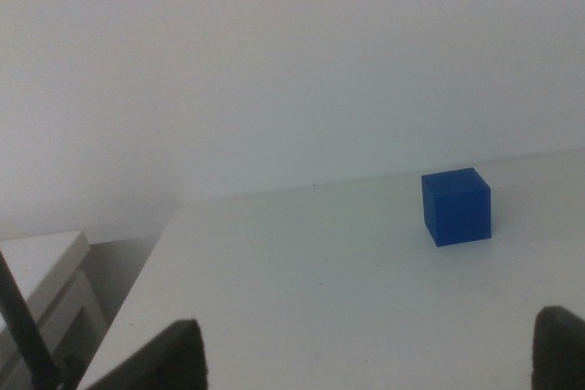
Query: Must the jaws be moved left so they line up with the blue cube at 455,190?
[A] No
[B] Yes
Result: [A] No
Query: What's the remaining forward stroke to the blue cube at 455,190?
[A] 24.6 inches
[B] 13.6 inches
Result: [B] 13.6 inches
